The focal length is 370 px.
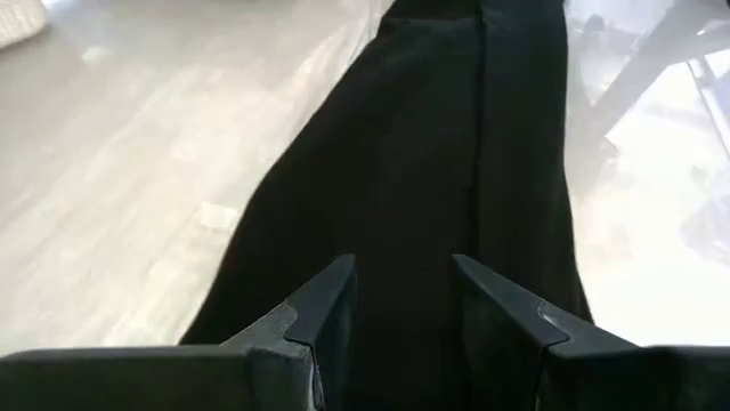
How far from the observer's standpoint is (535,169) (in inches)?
8.19

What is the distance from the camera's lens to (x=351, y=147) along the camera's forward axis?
20.6 centimetres

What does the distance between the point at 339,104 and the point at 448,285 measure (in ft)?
0.403

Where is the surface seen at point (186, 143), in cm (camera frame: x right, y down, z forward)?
(-10.2, -3.7, 20.7)

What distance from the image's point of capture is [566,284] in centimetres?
17.8

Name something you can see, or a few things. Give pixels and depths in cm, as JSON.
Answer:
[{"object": "dark cloth", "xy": [434, 150], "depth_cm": 21.1}]

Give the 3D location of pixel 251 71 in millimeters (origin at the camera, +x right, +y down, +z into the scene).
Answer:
(-78, -92, 245)

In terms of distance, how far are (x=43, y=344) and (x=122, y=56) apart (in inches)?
7.17

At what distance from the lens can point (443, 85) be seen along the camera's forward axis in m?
0.240

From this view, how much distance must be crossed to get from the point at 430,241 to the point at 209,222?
0.360 feet

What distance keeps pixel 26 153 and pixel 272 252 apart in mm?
144

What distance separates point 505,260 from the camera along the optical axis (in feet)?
0.586

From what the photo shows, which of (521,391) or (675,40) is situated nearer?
(521,391)

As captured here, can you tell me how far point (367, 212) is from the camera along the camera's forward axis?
0.187 meters

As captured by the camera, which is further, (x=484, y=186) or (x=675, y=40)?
(x=675, y=40)

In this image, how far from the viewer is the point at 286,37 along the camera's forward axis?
10.64 inches

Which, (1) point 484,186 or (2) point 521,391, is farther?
(1) point 484,186

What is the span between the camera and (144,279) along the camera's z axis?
0.164 meters
